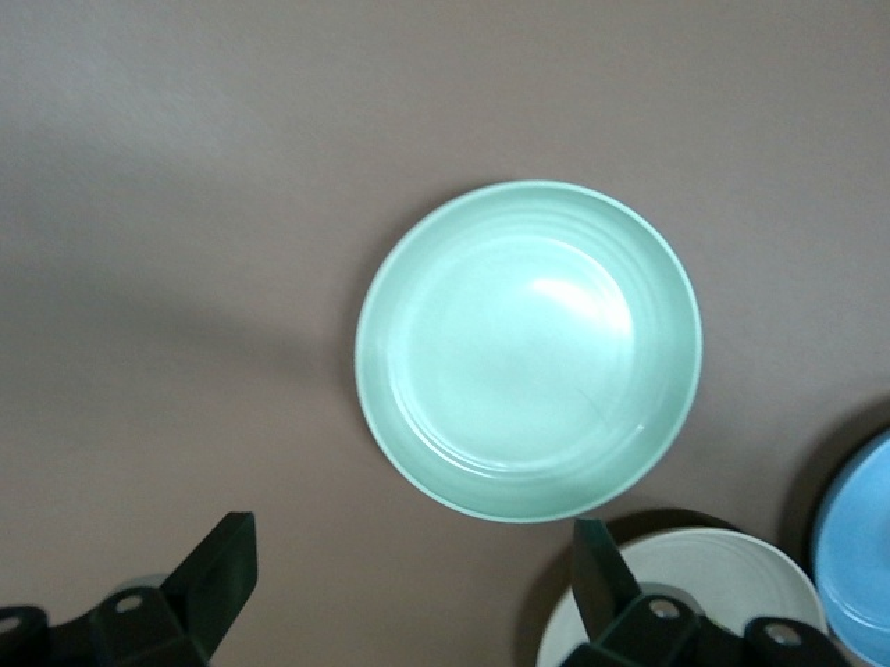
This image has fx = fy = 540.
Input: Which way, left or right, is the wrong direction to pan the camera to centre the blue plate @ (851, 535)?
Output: Left.
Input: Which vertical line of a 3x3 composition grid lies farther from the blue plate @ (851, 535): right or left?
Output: Left.
